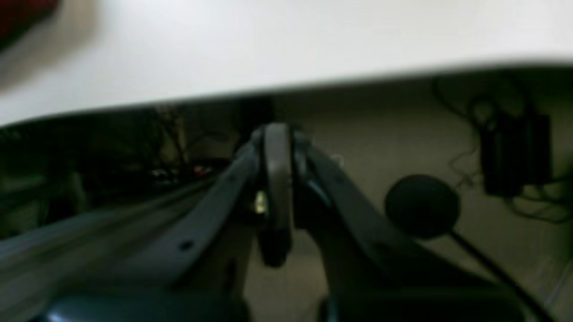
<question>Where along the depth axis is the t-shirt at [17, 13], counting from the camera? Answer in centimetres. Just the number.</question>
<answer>14.0</answer>
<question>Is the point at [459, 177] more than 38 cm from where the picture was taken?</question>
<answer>yes</answer>
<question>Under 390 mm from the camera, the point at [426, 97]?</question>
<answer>no</answer>
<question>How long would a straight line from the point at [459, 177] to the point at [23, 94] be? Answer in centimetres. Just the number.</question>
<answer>76.6</answer>
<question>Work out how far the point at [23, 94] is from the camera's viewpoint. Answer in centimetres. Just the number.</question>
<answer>14.8</answer>
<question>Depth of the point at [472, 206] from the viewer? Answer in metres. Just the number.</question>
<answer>0.622</answer>
